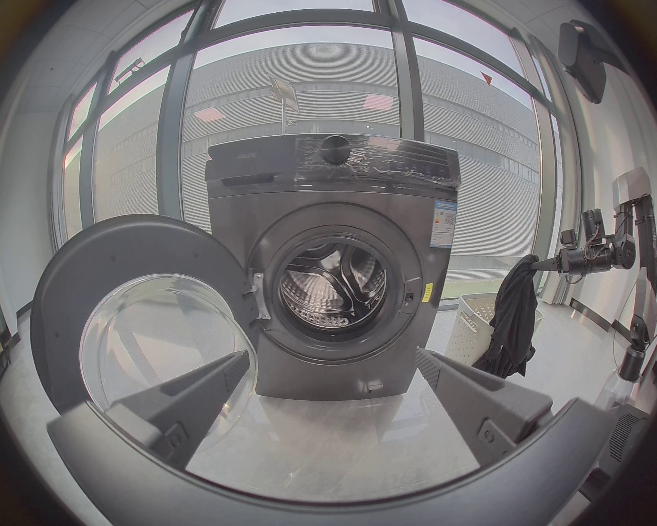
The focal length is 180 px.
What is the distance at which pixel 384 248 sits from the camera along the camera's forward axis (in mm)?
401

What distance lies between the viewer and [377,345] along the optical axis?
488mm

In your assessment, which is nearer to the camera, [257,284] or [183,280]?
[183,280]

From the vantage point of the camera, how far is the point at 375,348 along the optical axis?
0.491 m

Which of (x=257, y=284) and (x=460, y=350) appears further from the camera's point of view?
(x=460, y=350)

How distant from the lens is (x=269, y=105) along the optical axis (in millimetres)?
805

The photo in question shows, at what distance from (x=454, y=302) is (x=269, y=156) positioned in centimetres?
148.1

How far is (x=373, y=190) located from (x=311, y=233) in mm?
161

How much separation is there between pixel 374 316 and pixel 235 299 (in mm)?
381

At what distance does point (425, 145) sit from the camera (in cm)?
31.8

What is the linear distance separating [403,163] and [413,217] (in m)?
0.120

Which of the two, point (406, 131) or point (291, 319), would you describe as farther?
point (406, 131)

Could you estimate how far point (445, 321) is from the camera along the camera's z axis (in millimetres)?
1047

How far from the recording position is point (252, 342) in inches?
15.62

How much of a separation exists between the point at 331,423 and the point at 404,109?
153.3cm

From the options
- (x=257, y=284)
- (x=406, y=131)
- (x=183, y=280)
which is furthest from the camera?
(x=406, y=131)

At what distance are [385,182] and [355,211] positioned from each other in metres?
0.089

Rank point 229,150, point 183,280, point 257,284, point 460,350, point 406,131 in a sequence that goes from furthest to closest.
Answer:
point 406,131, point 460,350, point 257,284, point 229,150, point 183,280

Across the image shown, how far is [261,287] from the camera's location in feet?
1.402

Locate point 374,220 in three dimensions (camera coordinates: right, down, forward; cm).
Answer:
(10.1, -9.4, 37.6)

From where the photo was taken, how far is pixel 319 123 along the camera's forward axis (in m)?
0.850

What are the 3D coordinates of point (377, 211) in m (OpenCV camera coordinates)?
(0.107, -0.112, 0.363)

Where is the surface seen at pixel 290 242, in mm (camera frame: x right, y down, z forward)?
(-85, -47, 393)
